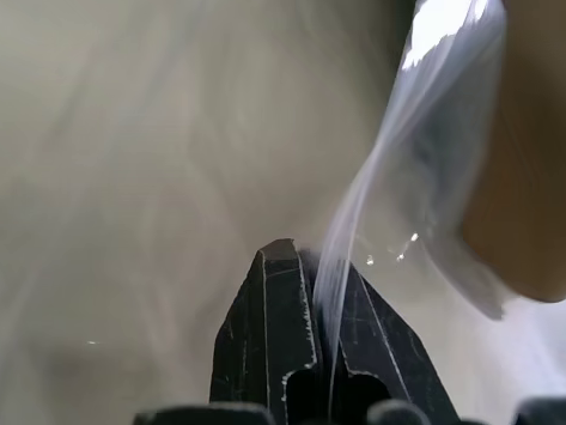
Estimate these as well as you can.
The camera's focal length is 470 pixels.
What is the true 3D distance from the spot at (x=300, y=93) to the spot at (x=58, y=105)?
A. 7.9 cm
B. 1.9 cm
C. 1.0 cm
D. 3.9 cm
A. 7.9 cm
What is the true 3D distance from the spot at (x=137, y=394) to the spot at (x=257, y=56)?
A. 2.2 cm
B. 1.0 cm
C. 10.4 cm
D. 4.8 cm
C. 10.4 cm
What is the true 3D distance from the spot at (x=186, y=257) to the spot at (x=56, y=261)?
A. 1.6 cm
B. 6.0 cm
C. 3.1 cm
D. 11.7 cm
C. 3.1 cm
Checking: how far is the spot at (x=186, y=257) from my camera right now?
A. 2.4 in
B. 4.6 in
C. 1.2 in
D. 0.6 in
B. 4.6 in
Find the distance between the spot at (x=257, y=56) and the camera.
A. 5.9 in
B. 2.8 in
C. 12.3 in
A. 5.9 in
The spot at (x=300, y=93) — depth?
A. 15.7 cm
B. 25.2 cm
A. 15.7 cm
